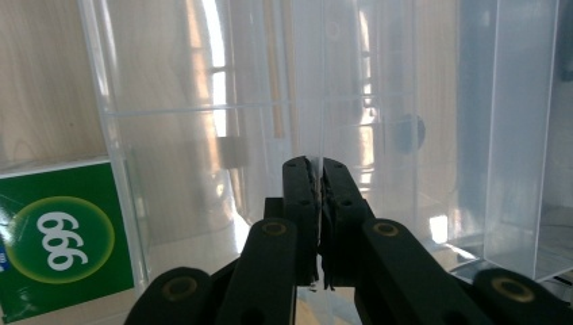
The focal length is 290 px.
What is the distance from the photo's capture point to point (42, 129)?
0.23 meters

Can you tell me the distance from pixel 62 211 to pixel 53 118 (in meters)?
0.10

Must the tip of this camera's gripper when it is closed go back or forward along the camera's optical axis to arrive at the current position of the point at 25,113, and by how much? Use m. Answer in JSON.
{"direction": "forward", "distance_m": 0.109}

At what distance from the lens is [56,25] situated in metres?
0.22

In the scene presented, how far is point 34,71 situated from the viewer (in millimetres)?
220

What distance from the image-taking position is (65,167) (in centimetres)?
17.1

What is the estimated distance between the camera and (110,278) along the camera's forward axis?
189 mm

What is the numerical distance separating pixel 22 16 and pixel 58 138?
0.295ft

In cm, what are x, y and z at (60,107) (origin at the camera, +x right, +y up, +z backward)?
(-17.7, 4.3, -22.9)

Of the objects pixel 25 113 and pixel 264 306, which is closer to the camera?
pixel 264 306

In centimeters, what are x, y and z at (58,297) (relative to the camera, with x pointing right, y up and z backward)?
(-13.9, -8.3, -17.9)

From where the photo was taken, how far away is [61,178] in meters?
0.17

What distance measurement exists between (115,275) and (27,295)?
0.04 metres

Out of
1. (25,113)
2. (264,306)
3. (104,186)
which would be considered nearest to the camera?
(264,306)

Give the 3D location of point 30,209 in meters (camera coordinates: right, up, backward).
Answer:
(-0.146, -0.027, -0.166)

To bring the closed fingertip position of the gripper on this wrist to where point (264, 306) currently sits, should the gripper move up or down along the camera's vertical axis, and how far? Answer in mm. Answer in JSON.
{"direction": "down", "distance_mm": 20}

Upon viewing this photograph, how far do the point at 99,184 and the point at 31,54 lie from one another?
0.419ft

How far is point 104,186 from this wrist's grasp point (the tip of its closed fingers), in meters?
0.14

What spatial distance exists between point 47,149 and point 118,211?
3.92 inches

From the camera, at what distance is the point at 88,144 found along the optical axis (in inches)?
9.25

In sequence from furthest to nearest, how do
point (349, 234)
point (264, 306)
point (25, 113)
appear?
point (25, 113) > point (349, 234) > point (264, 306)

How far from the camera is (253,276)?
0.06 meters

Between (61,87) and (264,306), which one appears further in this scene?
(61,87)

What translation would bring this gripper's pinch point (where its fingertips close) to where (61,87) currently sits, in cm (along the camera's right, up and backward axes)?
(-18.4, 6.5, -11.5)

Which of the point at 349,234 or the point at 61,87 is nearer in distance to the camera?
the point at 349,234

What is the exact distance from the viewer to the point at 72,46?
226mm
